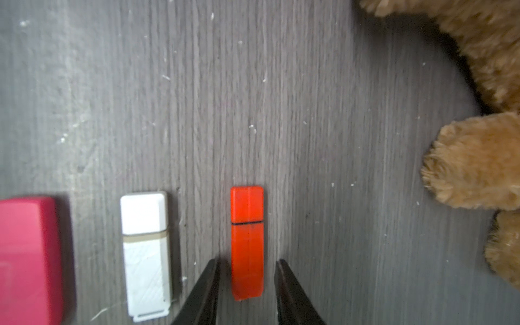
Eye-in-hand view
Measured sideways from the fingers, the position of the white usb drive located at [143, 207] is 4.9 cm to the left.
In the gripper's frame, the white usb drive located at [143, 207] sits relative to its pointing line, up or down, at 3.5 cm up.
The white usb drive located at [143, 207] has a depth from the camera of 8.2 cm.
